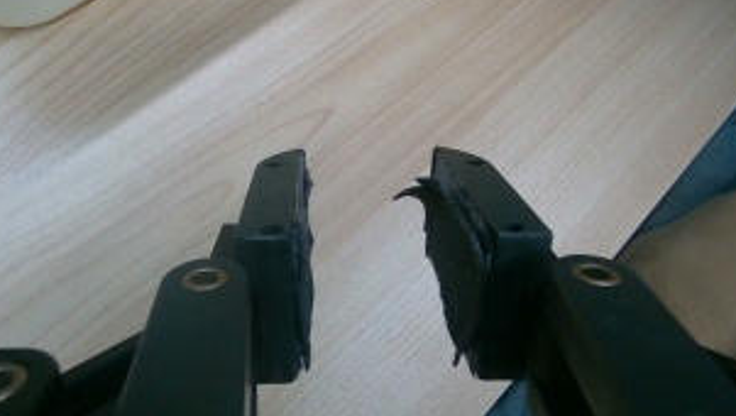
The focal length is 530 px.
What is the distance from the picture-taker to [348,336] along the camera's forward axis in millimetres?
192

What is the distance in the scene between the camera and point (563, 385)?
0.075 metres

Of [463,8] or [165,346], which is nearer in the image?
[165,346]

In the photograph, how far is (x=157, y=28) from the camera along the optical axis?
0.195 metres

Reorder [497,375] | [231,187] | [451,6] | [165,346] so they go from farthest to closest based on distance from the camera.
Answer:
[451,6]
[231,187]
[497,375]
[165,346]

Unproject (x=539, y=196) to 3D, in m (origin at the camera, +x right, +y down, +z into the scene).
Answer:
(0.072, -0.005, 0.231)

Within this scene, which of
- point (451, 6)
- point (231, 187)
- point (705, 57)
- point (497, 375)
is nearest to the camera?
point (497, 375)

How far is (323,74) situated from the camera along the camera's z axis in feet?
0.698

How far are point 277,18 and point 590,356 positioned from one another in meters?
0.186

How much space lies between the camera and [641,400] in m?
0.056

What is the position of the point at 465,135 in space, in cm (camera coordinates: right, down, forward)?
(4.1, -3.0, 22.6)

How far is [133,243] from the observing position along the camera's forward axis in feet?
0.577

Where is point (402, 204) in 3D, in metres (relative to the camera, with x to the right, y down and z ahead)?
(0.013, -0.001, 0.210)

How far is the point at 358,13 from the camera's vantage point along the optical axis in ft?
0.735

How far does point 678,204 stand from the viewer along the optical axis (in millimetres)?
317

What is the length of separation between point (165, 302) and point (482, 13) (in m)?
0.216

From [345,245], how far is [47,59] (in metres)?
0.126

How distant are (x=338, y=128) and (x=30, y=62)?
113 mm

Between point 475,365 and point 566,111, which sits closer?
point 475,365

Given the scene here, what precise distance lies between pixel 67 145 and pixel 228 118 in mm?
57

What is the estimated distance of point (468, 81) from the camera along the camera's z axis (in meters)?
0.233

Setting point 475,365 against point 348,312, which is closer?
point 475,365

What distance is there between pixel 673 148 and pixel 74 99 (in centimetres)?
26.1
